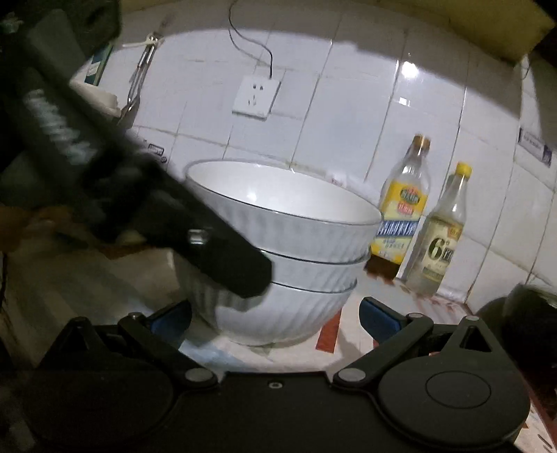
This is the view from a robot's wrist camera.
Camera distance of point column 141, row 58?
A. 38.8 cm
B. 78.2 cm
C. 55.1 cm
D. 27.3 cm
C. 55.1 cm
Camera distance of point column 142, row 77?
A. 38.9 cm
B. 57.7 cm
B. 57.7 cm
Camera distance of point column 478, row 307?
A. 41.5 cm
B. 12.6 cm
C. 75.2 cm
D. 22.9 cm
A. 41.5 cm
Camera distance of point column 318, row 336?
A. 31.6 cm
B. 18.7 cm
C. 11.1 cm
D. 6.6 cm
B. 18.7 cm
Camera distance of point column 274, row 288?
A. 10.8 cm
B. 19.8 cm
A. 10.8 cm
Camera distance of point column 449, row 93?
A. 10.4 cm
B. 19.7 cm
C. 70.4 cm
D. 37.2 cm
D. 37.2 cm
